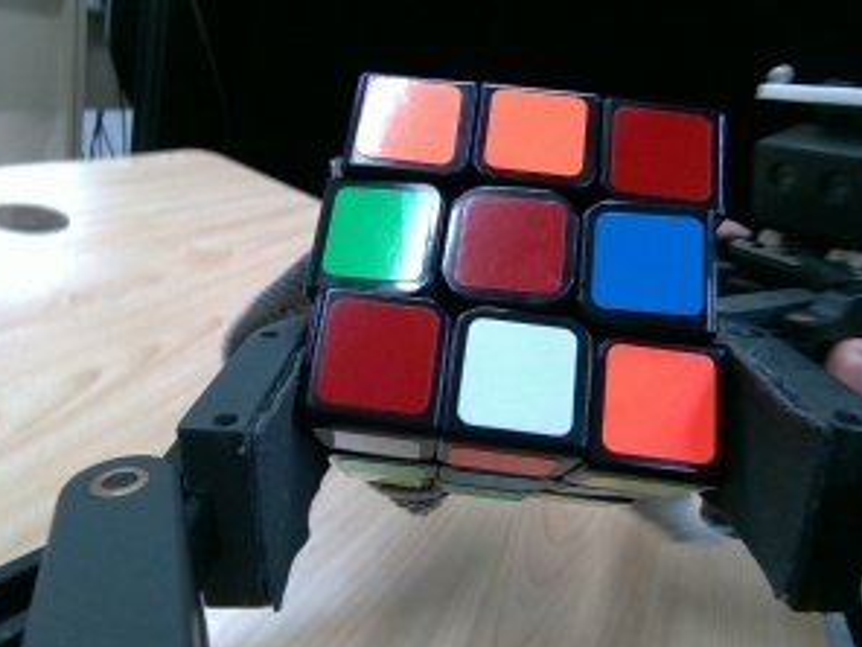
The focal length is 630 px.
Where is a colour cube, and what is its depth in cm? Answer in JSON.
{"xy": [513, 357], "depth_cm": 8.8}
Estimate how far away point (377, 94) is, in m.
0.102
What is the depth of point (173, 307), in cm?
37.1
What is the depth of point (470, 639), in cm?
23.2
